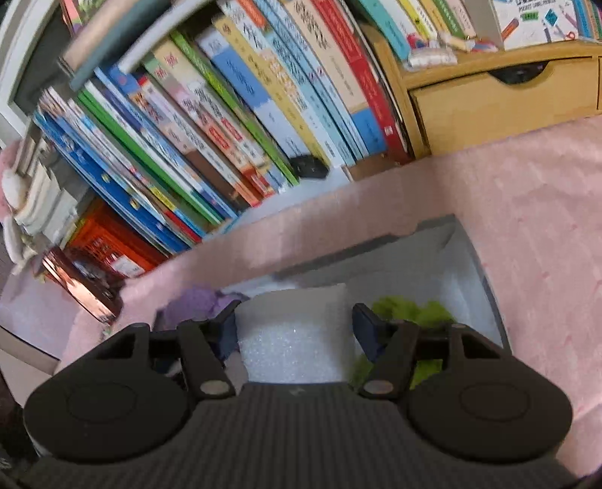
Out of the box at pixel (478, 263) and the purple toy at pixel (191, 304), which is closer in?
The box
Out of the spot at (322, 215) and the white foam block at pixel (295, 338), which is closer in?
The white foam block at pixel (295, 338)
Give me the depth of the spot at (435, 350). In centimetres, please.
Roughly 8 cm
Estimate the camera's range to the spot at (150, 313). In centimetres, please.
Roughly 33 cm
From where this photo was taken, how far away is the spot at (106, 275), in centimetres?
Roughly 41 cm
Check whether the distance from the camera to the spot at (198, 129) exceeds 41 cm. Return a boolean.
False
